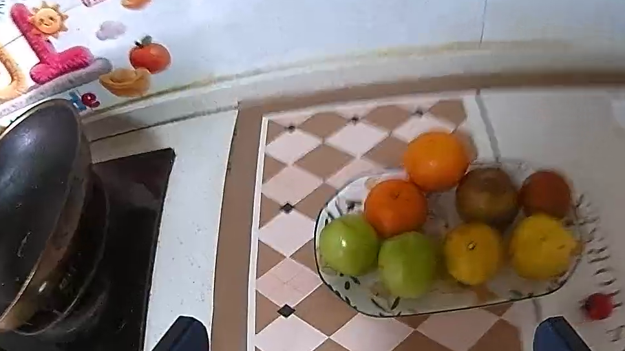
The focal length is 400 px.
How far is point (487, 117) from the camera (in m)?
0.487
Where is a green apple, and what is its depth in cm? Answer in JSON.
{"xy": [350, 244], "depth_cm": 35.1}
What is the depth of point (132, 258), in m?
0.423
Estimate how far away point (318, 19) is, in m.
0.443
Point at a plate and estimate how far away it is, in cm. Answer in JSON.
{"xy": [364, 293], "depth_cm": 37.4}
